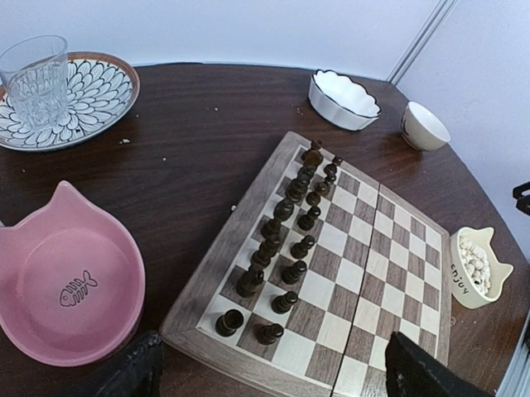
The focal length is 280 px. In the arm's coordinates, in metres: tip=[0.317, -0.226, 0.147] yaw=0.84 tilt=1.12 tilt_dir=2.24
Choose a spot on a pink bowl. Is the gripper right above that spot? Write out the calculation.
Pink bowl: pixel (72, 275)
Going straight down, the gripper lands at: (224, 370)
Gap right in the image ≈ -0.133 m
Gap up in the image ≈ 0.053 m
Image right, in the arm's axes = (cos(yaw), sin(yaw)) = (cos(0.84), sin(0.84)) = (0.667, 0.745)
Image up, in the arm's axes = (-sin(yaw), cos(yaw)) = (-0.745, 0.667)
Move = gap right * image right + gap up * image up = -0.133 * (0.667, 0.745) + 0.053 * (-0.745, 0.667) = (-0.128, -0.064) m
Target = tip + move = (0.317, -0.226) + (-0.128, -0.064) = (0.189, -0.290) m
Length of the move = sqrt((-0.128)^2 + (-0.064)^2) = 0.143 m
Lined up (within 0.02 m)? 0.143 >= 0.02, so no
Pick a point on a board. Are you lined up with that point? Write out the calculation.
Board: pixel (374, 281)
Going straight down, the gripper lands at: (224, 370)
Gap right in the image ≈ 0.147 m
Gap up in the image ≈ 0.090 m
Image right, in the arm's axes = (cos(yaw), sin(yaw)) = (cos(0.84), sin(0.84)) = (0.667, 0.745)
Image up, in the arm's axes = (-sin(yaw), cos(yaw)) = (-0.745, 0.667)
Move = gap right * image right + gap up * image up = 0.147 * (0.667, 0.745) + 0.090 * (-0.745, 0.667) = (0.031, 0.170) m
Target = tip + move = (0.317, -0.226) + (0.031, 0.170) = (0.348, -0.056) m
Length of the move = sqrt(0.031^2 + 0.170^2) = 0.173 m
Lined up (within 0.02 m)? 0.173 >= 0.02, so no
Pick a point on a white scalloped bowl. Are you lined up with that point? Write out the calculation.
White scalloped bowl: pixel (337, 109)
Going straight down, the gripper lands at: (224, 370)
Gap right in the image ≈ 0.136 m
Gap up in the image ≈ 0.367 m
Image right, in the arm's axes = (cos(yaw), sin(yaw)) = (cos(0.84), sin(0.84)) = (0.667, 0.745)
Image up, in the arm's axes = (-sin(yaw), cos(yaw)) = (-0.745, 0.667)
Move = gap right * image right + gap up * image up = 0.136 * (0.667, 0.745) + 0.367 * (-0.745, 0.667) = (-0.183, 0.346) m
Target = tip + move = (0.317, -0.226) + (-0.183, 0.346) = (0.134, 0.120) m
Length of the move = sqrt((-0.183)^2 + 0.346^2) = 0.391 m
Lined up (within 0.02 m)? 0.391 >= 0.02, so no
